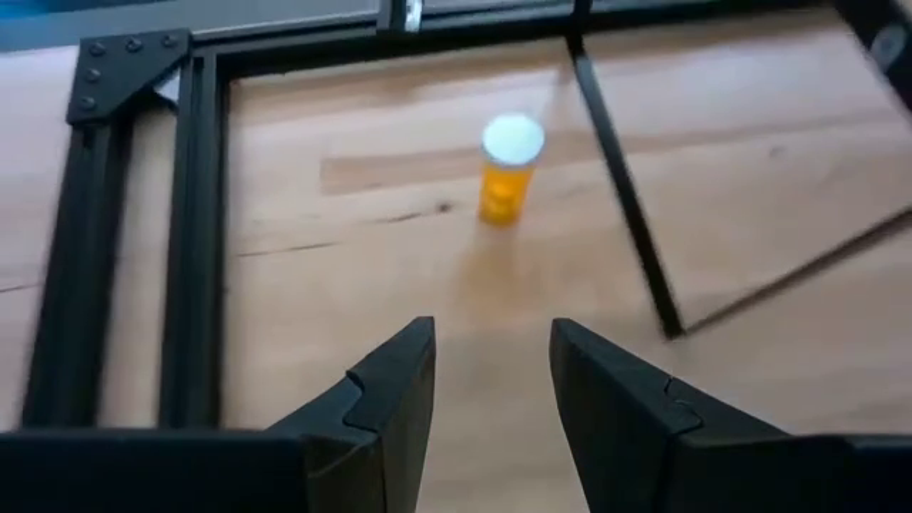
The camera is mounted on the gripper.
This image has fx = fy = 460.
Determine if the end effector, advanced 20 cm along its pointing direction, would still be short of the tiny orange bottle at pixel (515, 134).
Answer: no
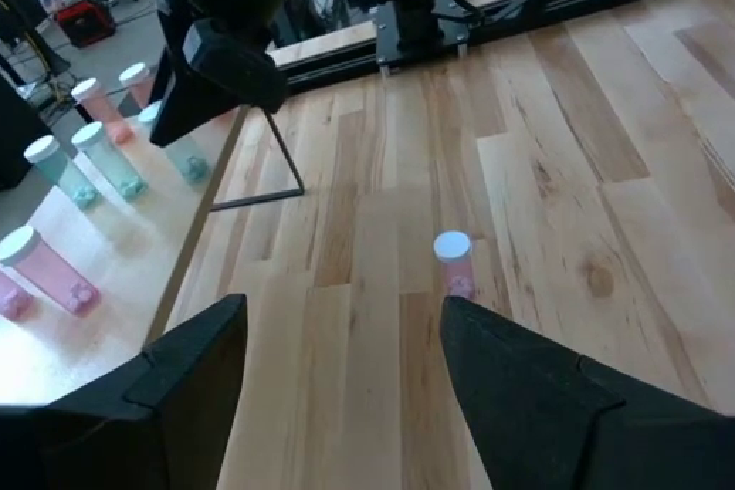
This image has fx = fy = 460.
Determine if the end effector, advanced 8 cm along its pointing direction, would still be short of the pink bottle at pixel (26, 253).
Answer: yes
